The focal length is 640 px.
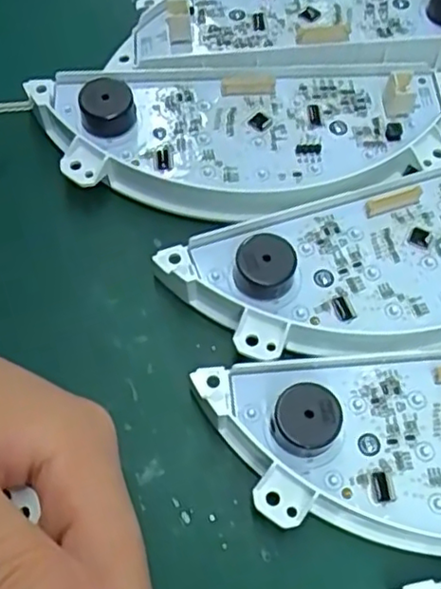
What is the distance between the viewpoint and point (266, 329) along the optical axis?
22.0 centimetres

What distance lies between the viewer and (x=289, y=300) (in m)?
0.23

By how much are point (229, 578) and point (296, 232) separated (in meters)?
0.12

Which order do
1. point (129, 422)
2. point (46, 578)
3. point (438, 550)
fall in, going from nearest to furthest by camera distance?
point (46, 578), point (438, 550), point (129, 422)

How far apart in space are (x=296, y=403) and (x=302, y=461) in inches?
0.75

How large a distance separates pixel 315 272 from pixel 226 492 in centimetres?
8.3

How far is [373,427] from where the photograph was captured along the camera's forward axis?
20.8cm

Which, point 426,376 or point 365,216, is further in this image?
point 365,216

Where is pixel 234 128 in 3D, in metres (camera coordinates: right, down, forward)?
(0.006, -0.067, 0.261)

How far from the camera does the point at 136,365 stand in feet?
0.77

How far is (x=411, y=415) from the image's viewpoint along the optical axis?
0.21 m

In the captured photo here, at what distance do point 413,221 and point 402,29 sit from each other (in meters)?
0.10

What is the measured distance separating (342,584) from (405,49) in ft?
0.70

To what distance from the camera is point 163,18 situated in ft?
0.93

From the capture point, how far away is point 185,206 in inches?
9.90

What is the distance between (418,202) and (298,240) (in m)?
0.05

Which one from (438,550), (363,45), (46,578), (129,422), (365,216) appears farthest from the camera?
(363,45)

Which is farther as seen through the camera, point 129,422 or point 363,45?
point 363,45

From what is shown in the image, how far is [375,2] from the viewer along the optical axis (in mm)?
291

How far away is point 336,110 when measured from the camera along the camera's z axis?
26.7cm

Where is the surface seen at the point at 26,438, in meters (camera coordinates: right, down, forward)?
(-0.042, 0.031, 0.137)

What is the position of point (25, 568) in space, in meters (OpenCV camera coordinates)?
(-0.036, 0.051, 0.118)
